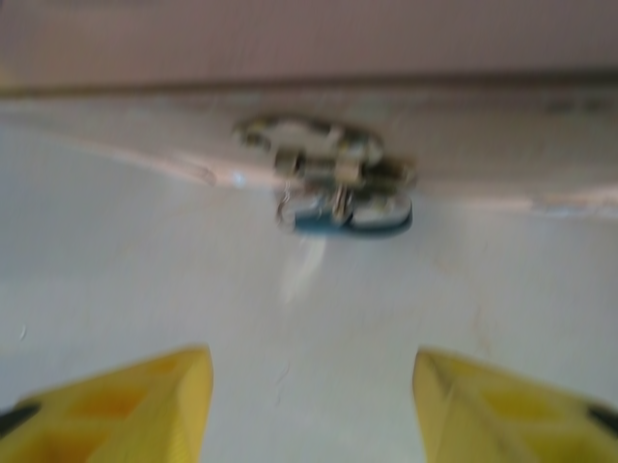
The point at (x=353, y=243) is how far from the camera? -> 5.1 in
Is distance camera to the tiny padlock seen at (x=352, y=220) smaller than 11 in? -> yes
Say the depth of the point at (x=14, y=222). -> 9.1 in
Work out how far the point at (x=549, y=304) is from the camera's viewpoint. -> 4.0 in
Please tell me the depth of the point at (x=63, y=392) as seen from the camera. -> 2.7 in
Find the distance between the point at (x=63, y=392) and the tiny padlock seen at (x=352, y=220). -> 3.1 in
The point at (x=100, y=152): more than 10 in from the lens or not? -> no
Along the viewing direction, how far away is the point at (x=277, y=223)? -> 5.7 in
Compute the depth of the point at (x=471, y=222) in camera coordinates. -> 4.5 in
